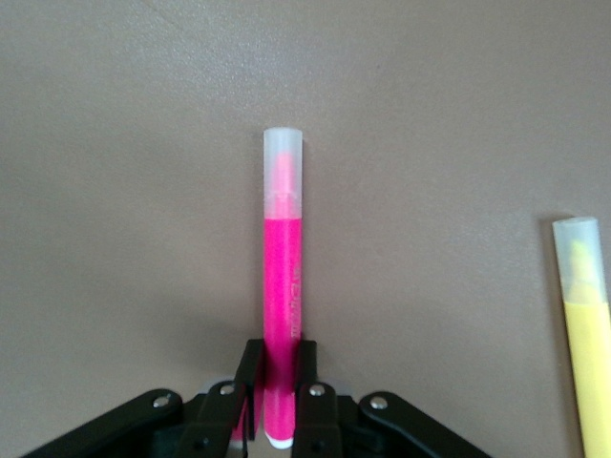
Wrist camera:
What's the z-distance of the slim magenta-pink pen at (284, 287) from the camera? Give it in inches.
5.7 in.
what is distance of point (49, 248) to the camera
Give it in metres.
0.158 m.
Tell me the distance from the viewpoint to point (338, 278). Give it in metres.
0.161 m.
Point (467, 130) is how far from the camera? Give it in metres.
0.158 m.
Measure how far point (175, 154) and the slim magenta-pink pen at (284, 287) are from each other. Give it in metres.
0.073 m.
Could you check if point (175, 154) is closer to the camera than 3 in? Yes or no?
No.
